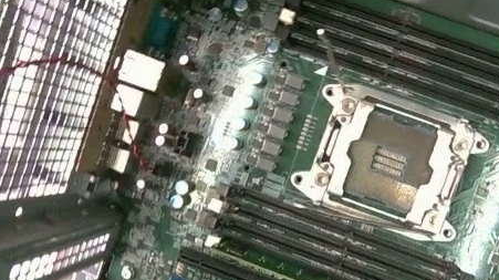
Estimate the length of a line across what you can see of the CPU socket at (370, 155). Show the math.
Actual span ≈ 8.4 cm
Endpoints: (322, 139), (457, 186)
Apparent span = √((457 − 322)² + (186 − 139)²) = 143 px
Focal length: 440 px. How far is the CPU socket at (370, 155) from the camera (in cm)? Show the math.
Distance = focal length × actual span / apparent span = 440 × 8.4 / 143 = 25.8 cm
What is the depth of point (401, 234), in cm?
26.2
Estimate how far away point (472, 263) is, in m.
0.260
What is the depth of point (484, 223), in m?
0.259
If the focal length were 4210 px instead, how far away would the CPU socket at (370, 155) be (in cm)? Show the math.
Distance = focal length × actual span / apparent span = 4210 × 8.4 / 143 = 247.3 cm
